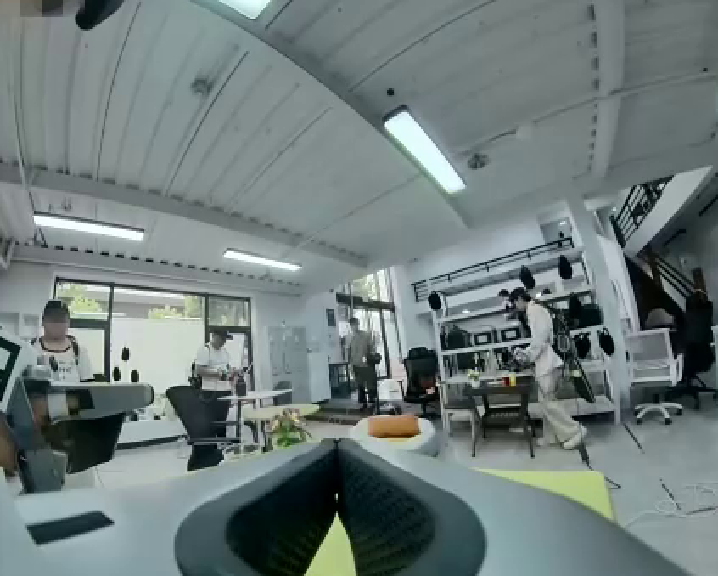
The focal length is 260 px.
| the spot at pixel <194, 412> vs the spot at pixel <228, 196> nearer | The spot at pixel <194, 412> |
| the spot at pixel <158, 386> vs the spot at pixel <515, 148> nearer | The spot at pixel <515, 148> |
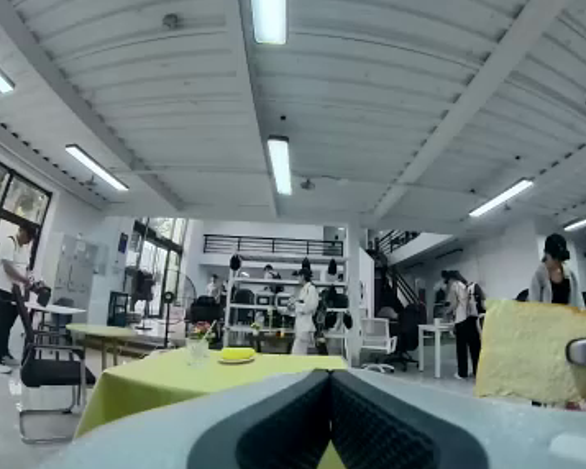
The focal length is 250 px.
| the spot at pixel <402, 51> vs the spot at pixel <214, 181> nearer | The spot at pixel <402, 51> |
